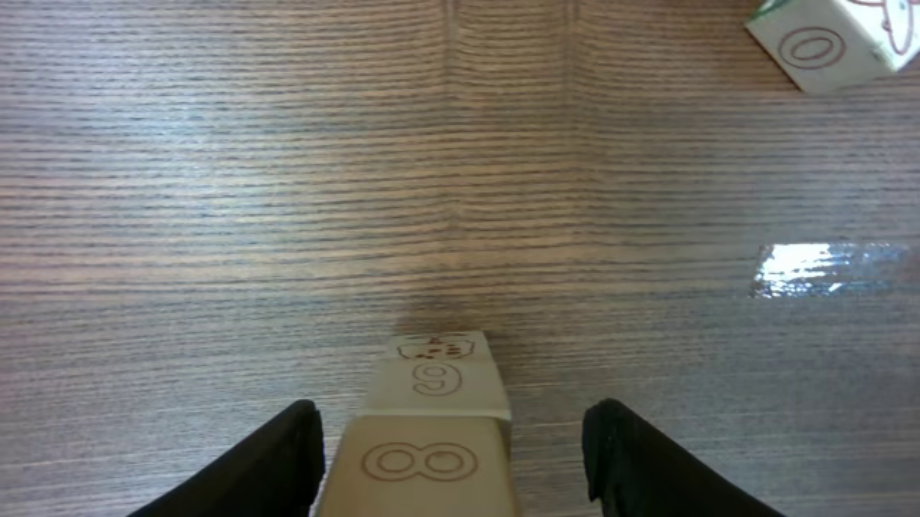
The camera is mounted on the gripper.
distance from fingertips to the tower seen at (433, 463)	0.6in
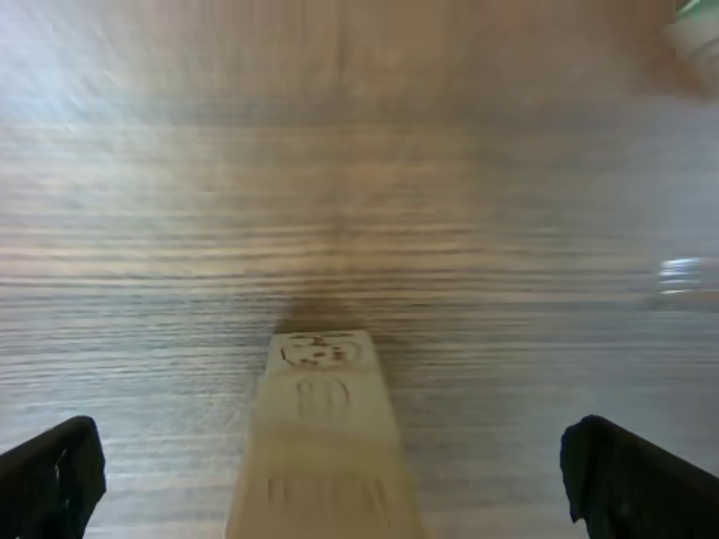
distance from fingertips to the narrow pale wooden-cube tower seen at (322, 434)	0.2in
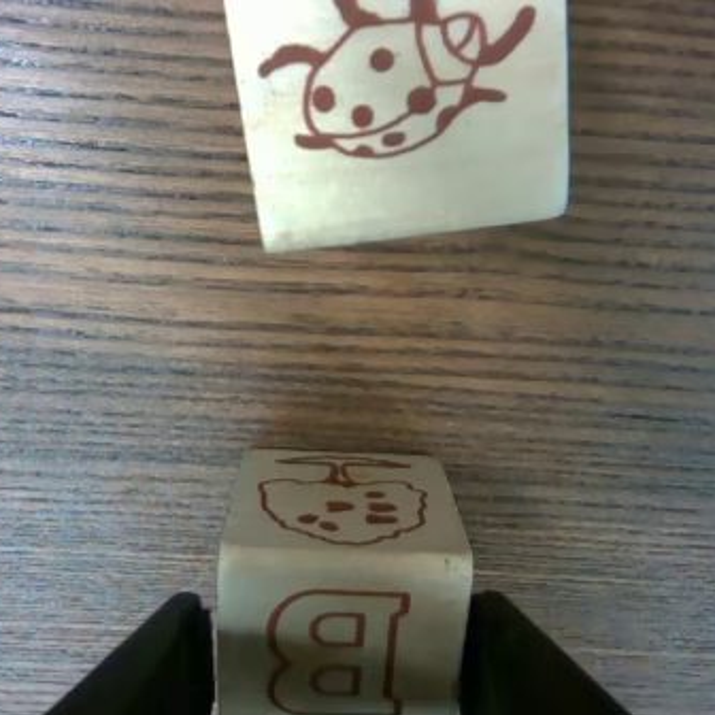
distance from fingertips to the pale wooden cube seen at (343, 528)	0.7in
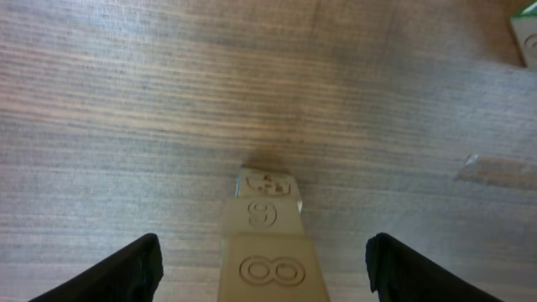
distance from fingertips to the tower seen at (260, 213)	0.6in
